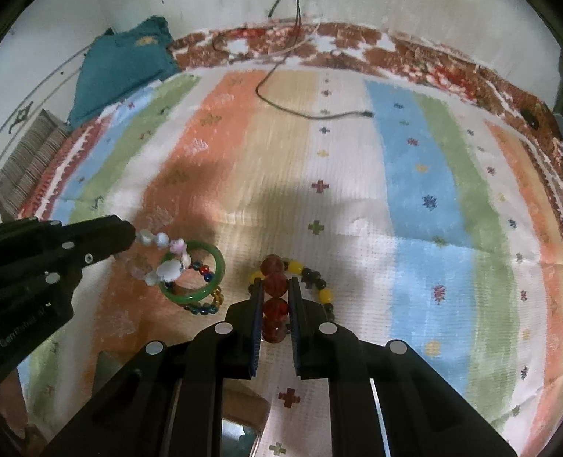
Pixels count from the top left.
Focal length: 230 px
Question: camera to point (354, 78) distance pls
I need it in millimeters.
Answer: Approximately 405 mm

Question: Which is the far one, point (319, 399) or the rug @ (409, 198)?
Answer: The rug @ (409, 198)

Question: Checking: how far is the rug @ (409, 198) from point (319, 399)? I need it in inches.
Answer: Approximately 9.6 in

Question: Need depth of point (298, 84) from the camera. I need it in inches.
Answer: Approximately 15.2 in

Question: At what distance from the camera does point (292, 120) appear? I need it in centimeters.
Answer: Approximately 32.9 cm

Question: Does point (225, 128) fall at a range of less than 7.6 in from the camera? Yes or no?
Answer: No

